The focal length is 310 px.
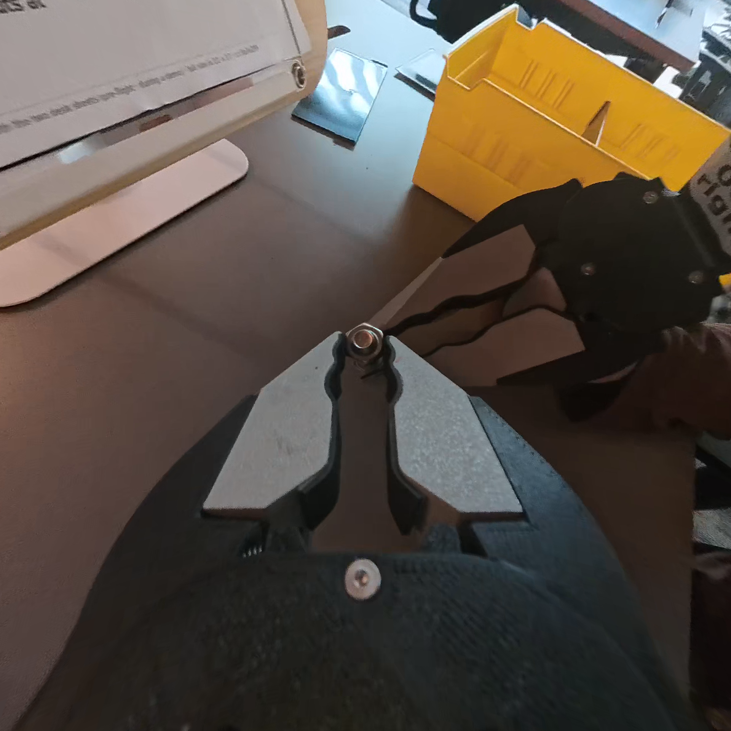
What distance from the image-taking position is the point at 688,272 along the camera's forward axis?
13.0 cm

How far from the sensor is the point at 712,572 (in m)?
0.301

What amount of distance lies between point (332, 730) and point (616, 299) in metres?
0.166

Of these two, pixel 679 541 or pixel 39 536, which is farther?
pixel 679 541

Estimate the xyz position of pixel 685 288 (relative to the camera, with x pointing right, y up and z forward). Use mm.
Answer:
(136, 33, 130)

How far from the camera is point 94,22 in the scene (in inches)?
5.00

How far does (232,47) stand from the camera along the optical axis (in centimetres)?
17.1

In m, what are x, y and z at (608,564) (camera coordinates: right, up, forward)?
(0.044, -0.036, 0.055)

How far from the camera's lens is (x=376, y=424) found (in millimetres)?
206

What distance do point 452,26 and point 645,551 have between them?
2.135 meters

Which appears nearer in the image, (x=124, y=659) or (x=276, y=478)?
(x=124, y=659)

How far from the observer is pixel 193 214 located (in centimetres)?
24.3

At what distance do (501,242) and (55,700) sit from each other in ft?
0.596

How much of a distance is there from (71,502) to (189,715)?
0.171 m

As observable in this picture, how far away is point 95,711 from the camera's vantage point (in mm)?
38

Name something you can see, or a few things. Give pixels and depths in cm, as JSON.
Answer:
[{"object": "nut", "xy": [363, 339], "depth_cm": 13.3}, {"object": "yellow bin", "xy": [554, 130], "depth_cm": 22.9}]

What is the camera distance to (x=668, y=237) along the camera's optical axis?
132 mm

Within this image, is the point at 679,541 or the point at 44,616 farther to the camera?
the point at 679,541
